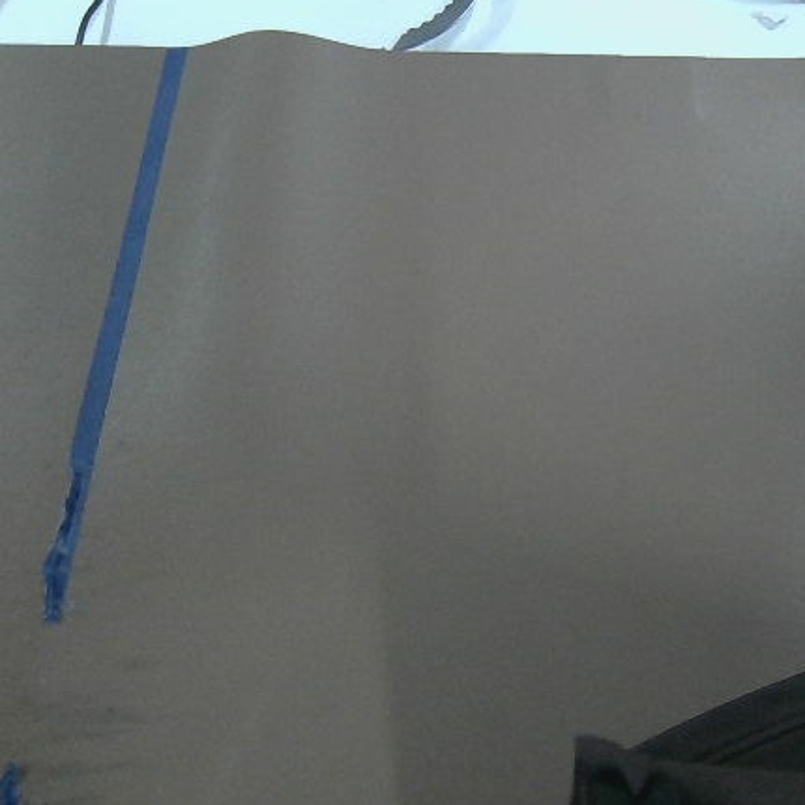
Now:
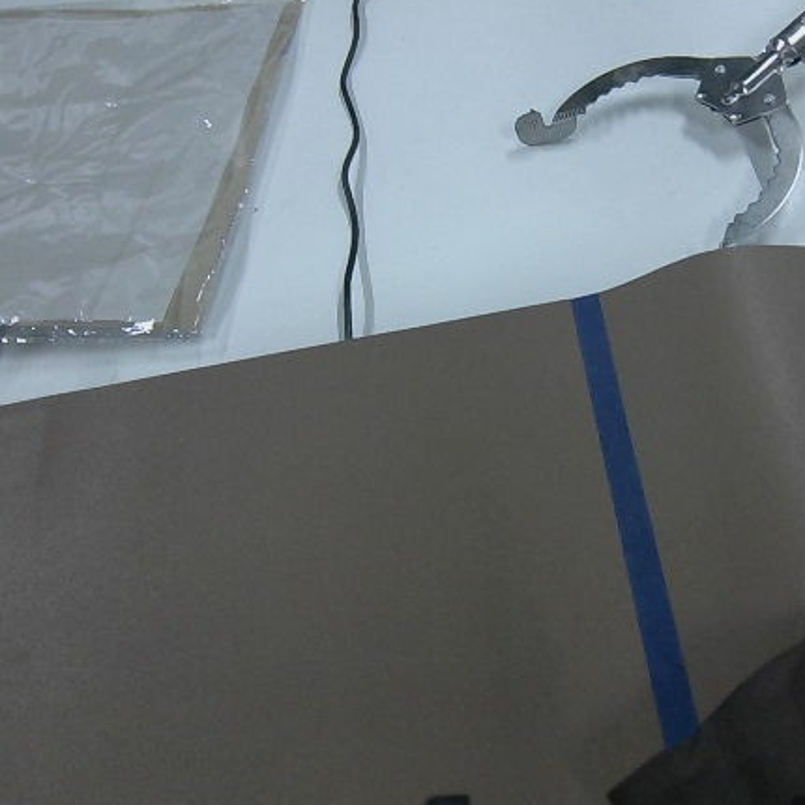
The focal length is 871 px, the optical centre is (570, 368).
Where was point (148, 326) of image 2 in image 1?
out of view
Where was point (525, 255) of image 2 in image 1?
[241, 25]
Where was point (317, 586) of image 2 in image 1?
out of view
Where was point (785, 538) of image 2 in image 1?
[241, 230]
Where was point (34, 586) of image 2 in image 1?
out of view
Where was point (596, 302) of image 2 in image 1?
[184, 53]
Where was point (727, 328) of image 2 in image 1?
[268, 88]
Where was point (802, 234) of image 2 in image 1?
hidden
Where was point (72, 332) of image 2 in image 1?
out of view
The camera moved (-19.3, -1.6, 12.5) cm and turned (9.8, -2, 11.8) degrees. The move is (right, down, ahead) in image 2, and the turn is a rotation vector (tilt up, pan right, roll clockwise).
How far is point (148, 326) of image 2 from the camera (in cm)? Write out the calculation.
In image 1: out of view, so can't triangulate
Depth by eye ≈ 43.8 cm
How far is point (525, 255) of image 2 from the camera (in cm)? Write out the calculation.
In image 1: (241, 25)
Lens distortion: small
Without the rotation = (241, 25) rotated by (-9.8, 2, -11.8) degrees = (244, 256)
Disparity in x = 244 - 525 = -281 px
Pixels from centre = 244 - 570 = -326 px
Depth = (focal length · move right - pixels from centre · move ahead) / disparity = (871 · (-19.3) - (-326) · 12.5) / (-281) = (-16810.3 - (-4075)) / (-281) = -12735.3 / (-281) = 45.3 cm
